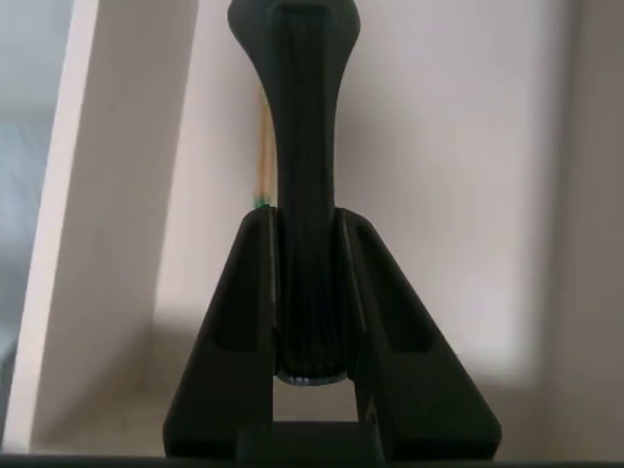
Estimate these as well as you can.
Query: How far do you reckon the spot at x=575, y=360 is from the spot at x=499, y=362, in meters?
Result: 0.056 meters
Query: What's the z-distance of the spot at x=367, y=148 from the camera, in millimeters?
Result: 340 millimeters
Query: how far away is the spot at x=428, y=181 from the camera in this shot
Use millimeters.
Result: 334 millimeters
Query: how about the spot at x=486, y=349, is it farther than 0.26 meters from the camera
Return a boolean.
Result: true
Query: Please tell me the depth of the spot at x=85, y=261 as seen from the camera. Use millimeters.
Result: 255 millimeters
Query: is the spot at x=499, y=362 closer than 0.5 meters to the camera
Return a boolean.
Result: true
